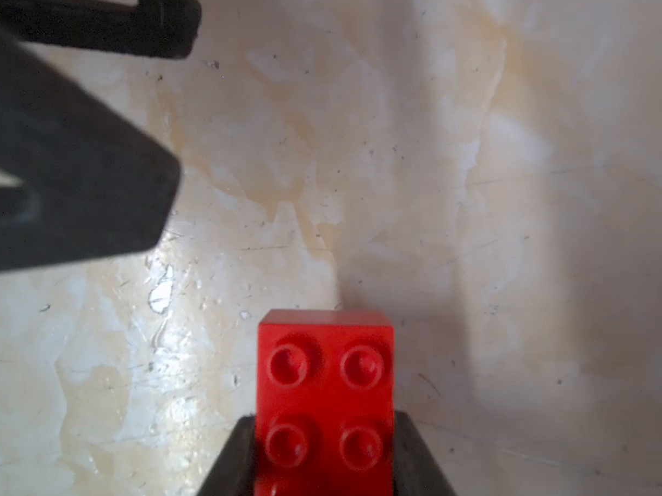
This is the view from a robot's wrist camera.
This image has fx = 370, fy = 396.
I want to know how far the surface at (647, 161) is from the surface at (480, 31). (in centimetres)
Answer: 7.4 centimetres
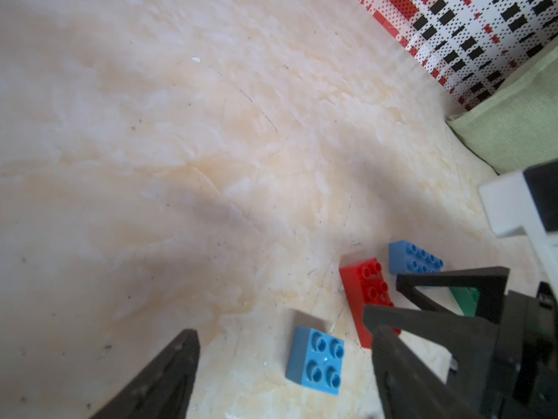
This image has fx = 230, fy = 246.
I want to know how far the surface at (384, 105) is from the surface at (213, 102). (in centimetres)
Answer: 26.3 centimetres
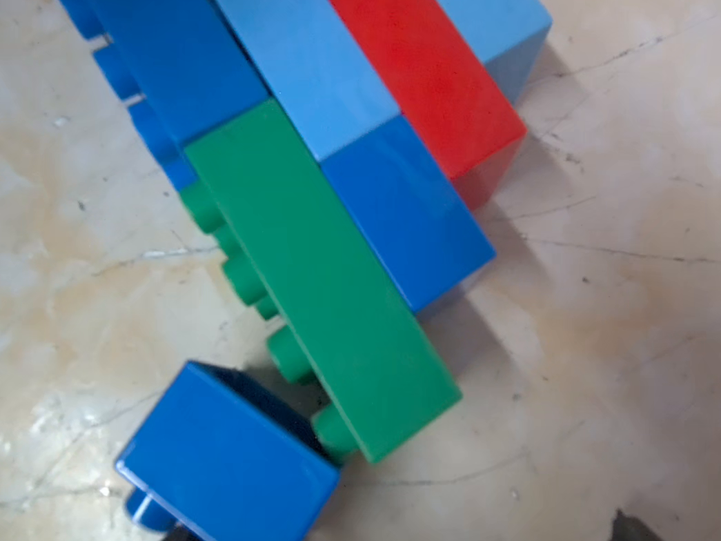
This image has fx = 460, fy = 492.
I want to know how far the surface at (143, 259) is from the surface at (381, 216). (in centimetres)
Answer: 6.5 centimetres
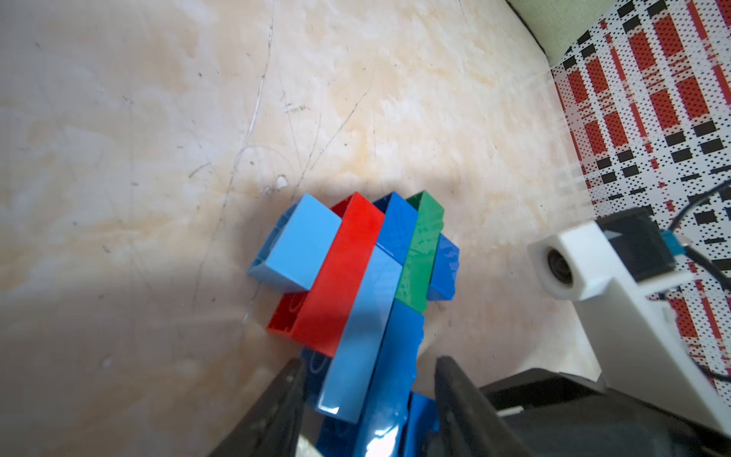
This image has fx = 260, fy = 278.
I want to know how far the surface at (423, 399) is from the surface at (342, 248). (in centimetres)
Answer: 7.3 centimetres
